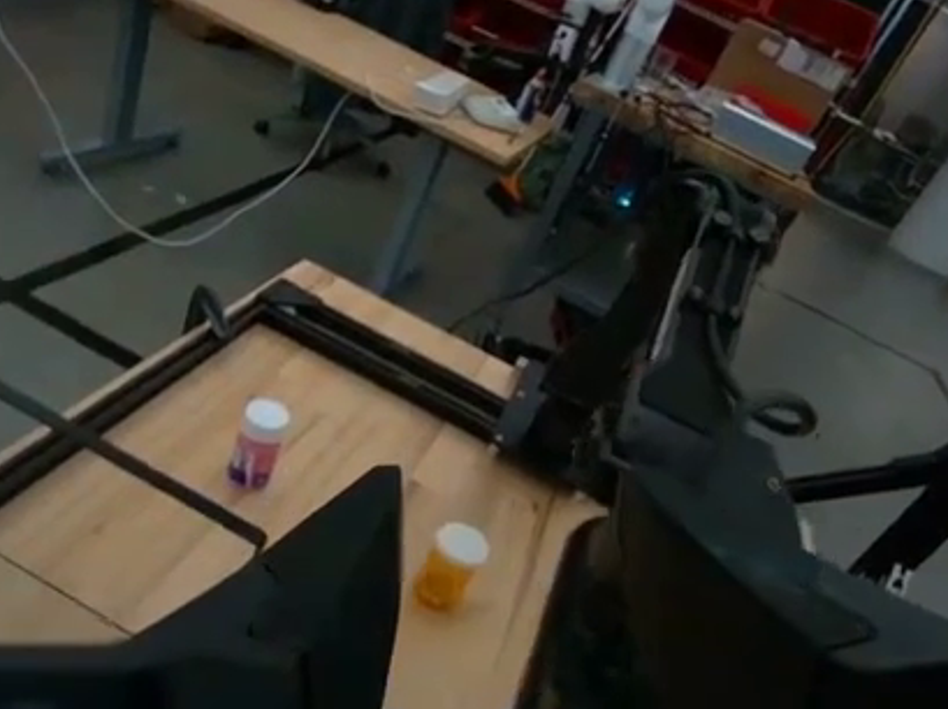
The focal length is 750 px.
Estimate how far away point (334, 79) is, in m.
2.126
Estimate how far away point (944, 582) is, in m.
2.741
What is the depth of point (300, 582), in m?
0.069
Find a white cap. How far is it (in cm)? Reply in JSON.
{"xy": [462, 545], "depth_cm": 61.4}
